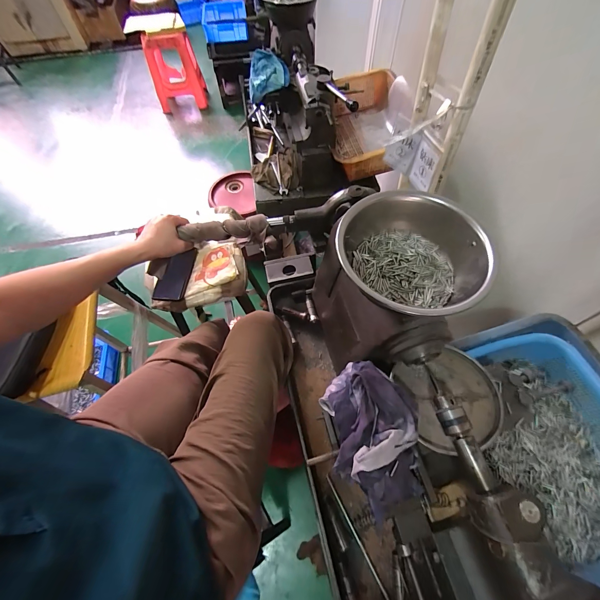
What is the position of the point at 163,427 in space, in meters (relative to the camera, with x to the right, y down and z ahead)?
(-0.218, 0.203, 0.463)

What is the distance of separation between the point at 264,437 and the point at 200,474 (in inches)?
3.83

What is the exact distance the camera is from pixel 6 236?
180.2cm

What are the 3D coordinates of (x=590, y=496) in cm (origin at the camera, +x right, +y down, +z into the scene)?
(45.5, 30.7, 45.4)

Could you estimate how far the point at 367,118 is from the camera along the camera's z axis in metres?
1.024

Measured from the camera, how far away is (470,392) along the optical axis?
0.427 metres

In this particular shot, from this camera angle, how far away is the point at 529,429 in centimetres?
48.9

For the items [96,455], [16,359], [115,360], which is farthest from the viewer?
[115,360]

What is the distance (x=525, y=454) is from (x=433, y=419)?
216 millimetres

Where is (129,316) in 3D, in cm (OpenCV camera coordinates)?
(-84.8, 8.1, 144.6)

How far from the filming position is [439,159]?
507mm

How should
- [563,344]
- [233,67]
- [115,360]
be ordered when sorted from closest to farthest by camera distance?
[563,344], [115,360], [233,67]

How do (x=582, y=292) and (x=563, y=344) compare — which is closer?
(x=563, y=344)

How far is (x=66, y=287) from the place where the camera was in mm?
393

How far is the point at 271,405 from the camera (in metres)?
0.468

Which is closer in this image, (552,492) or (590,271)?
(552,492)

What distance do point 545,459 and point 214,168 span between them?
253.4cm

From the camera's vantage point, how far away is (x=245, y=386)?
0.450 meters

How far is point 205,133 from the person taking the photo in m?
2.432

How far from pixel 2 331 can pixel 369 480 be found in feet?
1.473

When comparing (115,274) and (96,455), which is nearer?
(96,455)

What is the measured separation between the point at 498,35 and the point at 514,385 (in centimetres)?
45.6

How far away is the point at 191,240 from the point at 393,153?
447 millimetres
